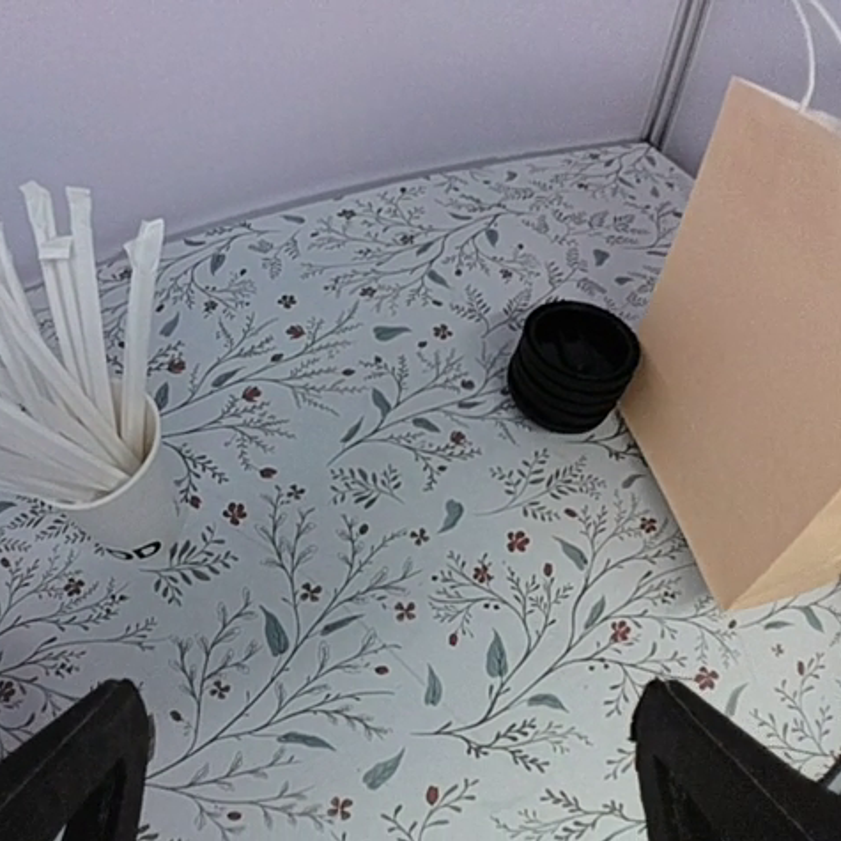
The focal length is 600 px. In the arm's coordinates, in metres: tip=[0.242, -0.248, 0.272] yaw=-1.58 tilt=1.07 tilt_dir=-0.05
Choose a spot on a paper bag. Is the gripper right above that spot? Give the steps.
Paper bag: at (794, 399)
Spot straight below the gripper: (359, 773)
Gap right in the image ≈ 0.228 m
Gap up in the image ≈ 0.158 m
Image right, in the arm's axes = (cos(yaw), sin(yaw)) = (cos(-1.58), sin(-1.58)) = (-0.009, -1.000)
Image up, in the arm's axes = (-sin(yaw), cos(yaw)) = (1.000, -0.009)
Move = gap right · image right + gap up · image up = 0.228 · (-0.009, -1.000) + 0.158 · (1.000, -0.009) = (0.156, -0.229) m
New position = tip + move = (0.242, -0.248) + (0.156, -0.229) = (0.398, -0.477) m
Distance to move = √(0.156² + (-0.229)²) = 0.277 m
Lined up (within 0.02 m)? 0.277 ≥ 0.02, so no
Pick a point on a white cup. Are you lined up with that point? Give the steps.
White cup: at (133, 521)
Spot straight below the gripper: (359, 773)
Gap right in the image ≈ -0.135 m
Gap up in the image ≈ 0.129 m
Image right, in the arm's axes = (cos(yaw), sin(yaw)) = (cos(-1.58), sin(-1.58)) = (-0.009, -1.000)
Image up, in the arm's axes = (-sin(yaw), cos(yaw)) = (1.000, -0.009)
Move = gap right · image right + gap up · image up = -0.135 · (-0.009, -1.000) + 0.129 · (1.000, -0.009) = (0.130, 0.134) m
New position = tip + move = (0.242, -0.248) + (0.130, 0.134) = (0.372, -0.114) m
Distance to move = √(0.130² + 0.134²) = 0.187 m
Lined up (within 0.02 m)? 0.187 ≥ 0.02, so no
